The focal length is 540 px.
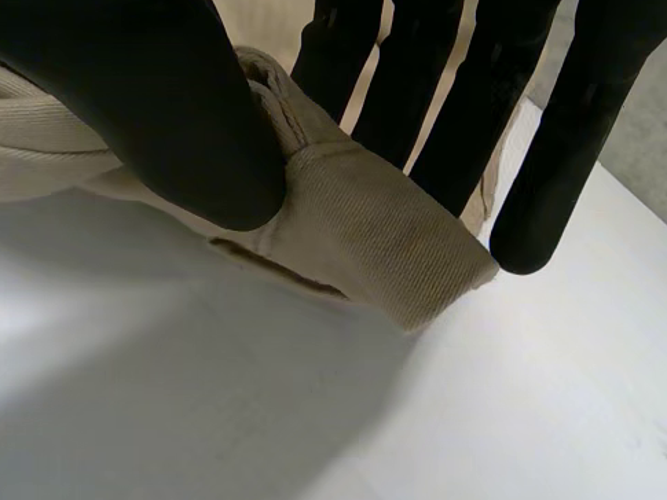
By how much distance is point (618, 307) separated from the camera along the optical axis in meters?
0.374

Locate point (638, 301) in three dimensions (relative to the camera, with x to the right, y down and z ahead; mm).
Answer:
(231, 39, 399)

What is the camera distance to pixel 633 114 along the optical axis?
0.566m

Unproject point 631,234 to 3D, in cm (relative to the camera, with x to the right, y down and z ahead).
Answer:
(28.1, -1.5, 49.7)

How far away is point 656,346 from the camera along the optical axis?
360 mm

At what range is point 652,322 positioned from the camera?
0.385 meters

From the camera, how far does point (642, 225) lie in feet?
1.736

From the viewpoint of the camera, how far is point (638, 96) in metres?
0.559

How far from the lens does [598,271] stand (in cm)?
40.1

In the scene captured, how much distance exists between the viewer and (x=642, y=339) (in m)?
0.356

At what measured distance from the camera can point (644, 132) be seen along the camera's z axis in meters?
0.566

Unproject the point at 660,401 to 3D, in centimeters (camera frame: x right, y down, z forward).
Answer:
(19.3, 8.9, 30.9)
